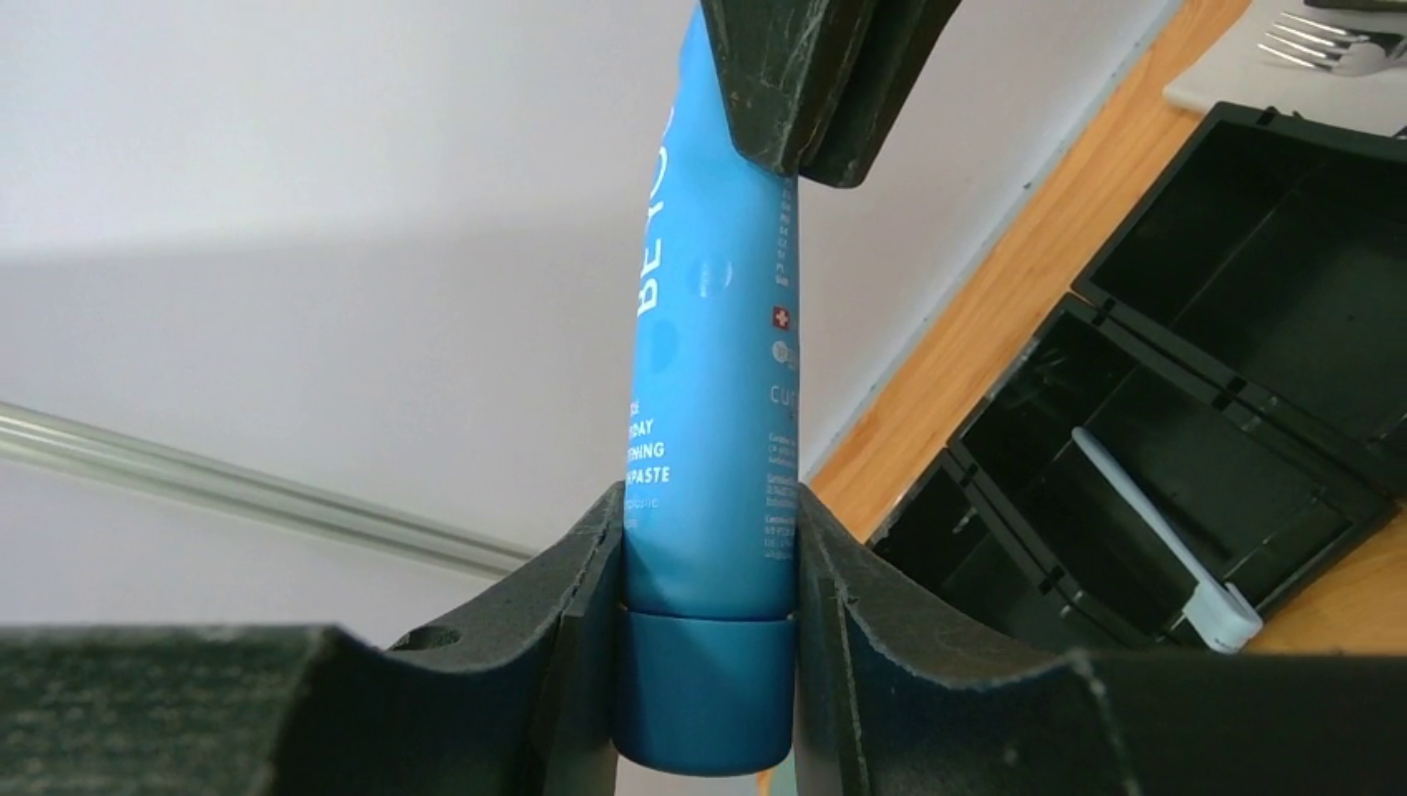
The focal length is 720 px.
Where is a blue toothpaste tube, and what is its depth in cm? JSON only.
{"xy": [705, 670], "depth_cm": 10.2}
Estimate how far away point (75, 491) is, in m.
0.626
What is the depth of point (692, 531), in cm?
10.7
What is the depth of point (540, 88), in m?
0.520
